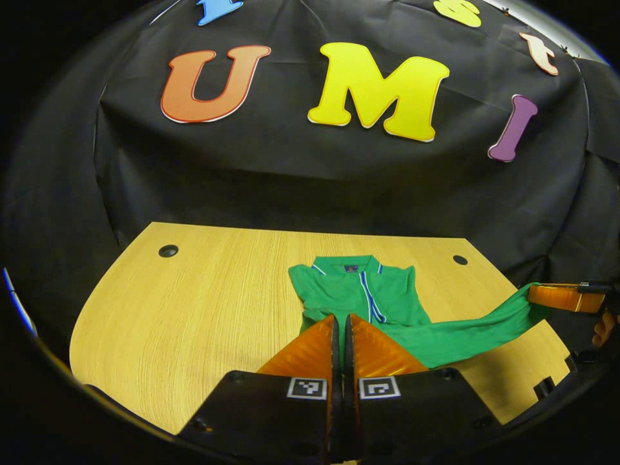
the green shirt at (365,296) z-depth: 14.7 in
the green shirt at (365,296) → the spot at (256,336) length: 8.7 in
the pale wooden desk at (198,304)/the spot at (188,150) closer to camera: the pale wooden desk at (198,304)
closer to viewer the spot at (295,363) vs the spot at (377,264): the spot at (295,363)
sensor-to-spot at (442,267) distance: 18.6 in
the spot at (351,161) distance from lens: 18.3 in
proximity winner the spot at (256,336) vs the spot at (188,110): the spot at (256,336)
